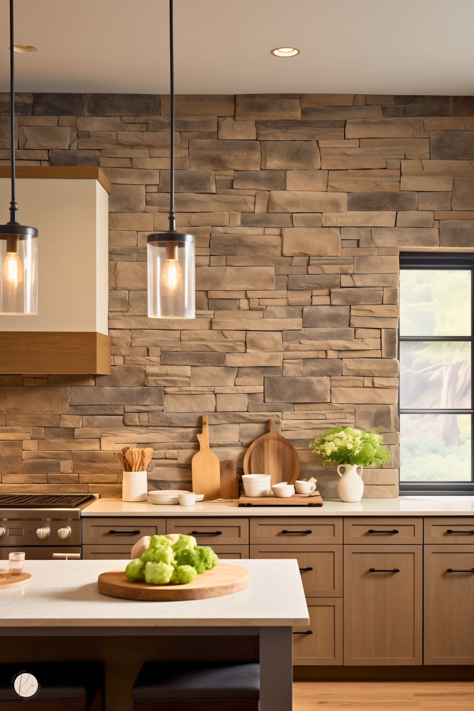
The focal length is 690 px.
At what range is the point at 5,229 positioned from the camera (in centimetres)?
191

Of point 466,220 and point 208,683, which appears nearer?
point 208,683

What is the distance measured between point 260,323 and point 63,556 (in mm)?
1754

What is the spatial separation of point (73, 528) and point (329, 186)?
2.50m

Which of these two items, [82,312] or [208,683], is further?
[82,312]

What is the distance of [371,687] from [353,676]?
112 mm

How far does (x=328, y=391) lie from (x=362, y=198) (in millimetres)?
1208

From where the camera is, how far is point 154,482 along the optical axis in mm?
4203

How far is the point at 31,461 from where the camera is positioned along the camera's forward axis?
13.7ft

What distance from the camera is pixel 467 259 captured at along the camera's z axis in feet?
14.6

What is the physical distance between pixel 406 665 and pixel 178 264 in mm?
2832

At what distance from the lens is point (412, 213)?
4.26 metres

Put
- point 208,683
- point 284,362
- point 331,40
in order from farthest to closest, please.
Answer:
point 284,362, point 331,40, point 208,683

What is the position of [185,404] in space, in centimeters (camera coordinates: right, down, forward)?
(-32, 30, 422)

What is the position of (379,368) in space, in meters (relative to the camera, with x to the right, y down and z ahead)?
(0.87, 0.08, 4.23)

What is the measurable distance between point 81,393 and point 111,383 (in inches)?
7.4

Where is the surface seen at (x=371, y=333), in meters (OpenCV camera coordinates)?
(0.83, -0.13, 4.25)

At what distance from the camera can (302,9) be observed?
321 cm

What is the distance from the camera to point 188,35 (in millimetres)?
3449

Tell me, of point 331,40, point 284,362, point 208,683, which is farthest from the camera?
point 284,362

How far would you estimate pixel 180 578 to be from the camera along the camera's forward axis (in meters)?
2.20

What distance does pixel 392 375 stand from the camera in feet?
13.9

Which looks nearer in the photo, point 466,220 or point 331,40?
point 331,40
